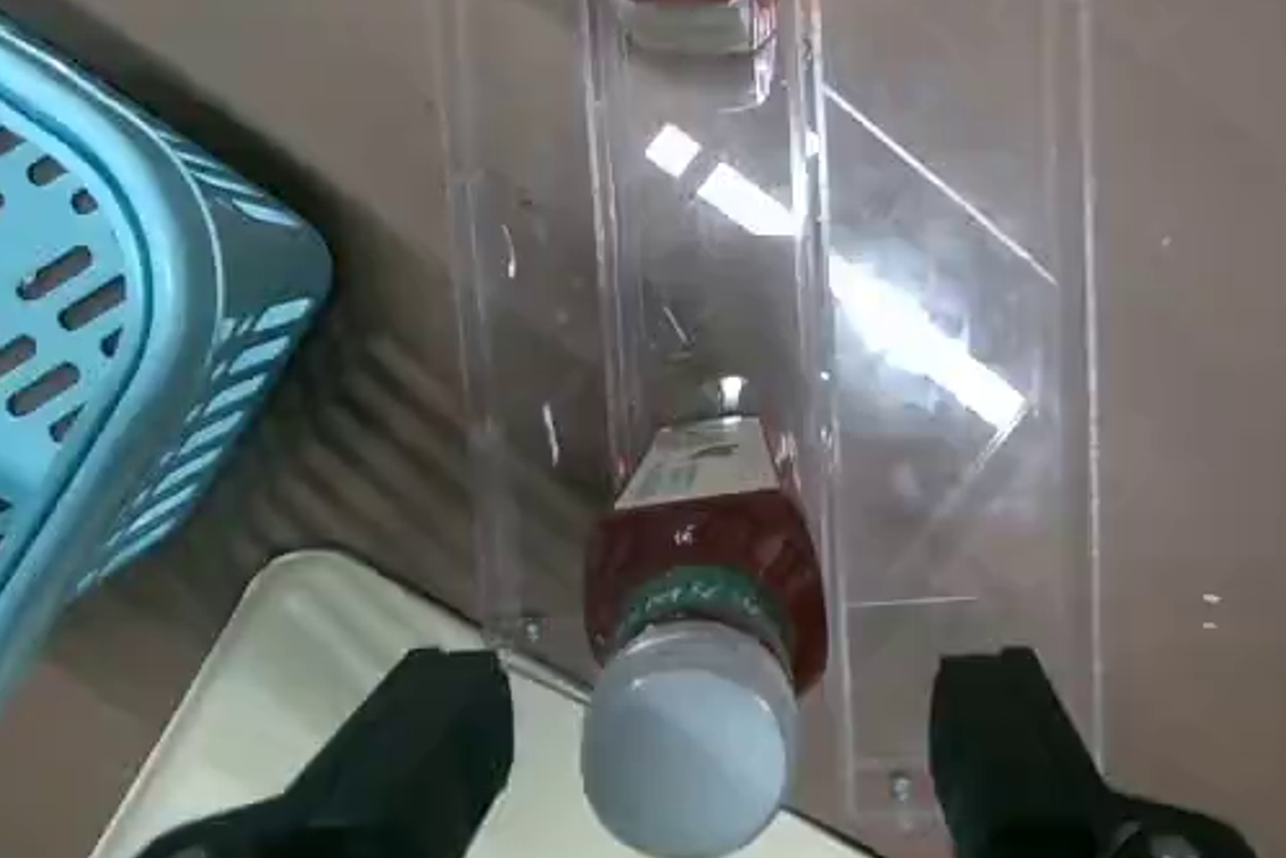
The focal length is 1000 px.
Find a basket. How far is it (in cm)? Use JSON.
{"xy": [140, 290], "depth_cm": 26.6}
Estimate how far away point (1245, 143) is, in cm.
44.9
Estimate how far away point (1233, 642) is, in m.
0.471
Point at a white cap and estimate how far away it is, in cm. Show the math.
Location: (690, 722)
Edge pixels: (584, 741), (794, 741)
Size in the image = 794 - 584 = 210 px
True size ≈ 3.8 cm
Depth = focal length * true size / size in the image = 1000 * 3.8 / 210 = 18.1 cm
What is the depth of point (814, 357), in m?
0.452
